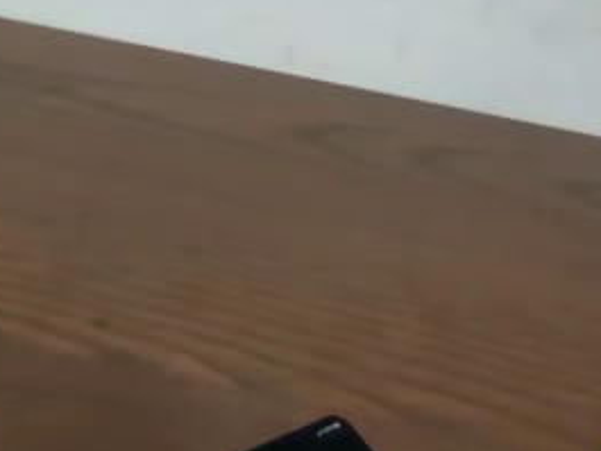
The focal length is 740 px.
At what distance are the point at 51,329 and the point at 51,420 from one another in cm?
5.2

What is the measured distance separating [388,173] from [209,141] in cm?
12.4

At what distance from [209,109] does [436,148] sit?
0.17 metres

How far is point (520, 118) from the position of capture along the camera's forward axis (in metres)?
0.62

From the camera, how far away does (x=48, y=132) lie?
18.69 inches

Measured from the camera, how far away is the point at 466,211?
480 millimetres

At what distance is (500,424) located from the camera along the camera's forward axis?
33.3cm

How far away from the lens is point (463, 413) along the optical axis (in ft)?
1.10

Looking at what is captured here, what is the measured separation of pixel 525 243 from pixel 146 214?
0.760 ft

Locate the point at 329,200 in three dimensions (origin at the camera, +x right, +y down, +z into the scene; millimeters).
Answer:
(18, -16, 463)

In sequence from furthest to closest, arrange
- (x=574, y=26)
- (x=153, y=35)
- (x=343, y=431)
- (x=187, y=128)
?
(x=153, y=35), (x=574, y=26), (x=187, y=128), (x=343, y=431)

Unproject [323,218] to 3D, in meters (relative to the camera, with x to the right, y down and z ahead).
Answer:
(0.013, -0.004, 0.444)

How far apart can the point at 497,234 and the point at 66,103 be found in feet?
1.00

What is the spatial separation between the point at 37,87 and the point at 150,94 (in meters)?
0.08

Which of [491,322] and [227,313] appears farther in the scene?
[491,322]

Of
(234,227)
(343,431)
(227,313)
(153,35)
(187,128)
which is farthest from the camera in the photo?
(153,35)

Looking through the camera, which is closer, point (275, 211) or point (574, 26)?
point (275, 211)

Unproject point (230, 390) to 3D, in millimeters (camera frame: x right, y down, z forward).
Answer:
(-31, 72, 322)

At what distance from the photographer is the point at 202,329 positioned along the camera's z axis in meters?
0.35

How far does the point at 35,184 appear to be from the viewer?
0.42 meters

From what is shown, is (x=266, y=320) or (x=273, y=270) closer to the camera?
(x=266, y=320)

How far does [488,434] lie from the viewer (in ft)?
1.07

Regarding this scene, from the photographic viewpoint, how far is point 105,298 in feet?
1.17
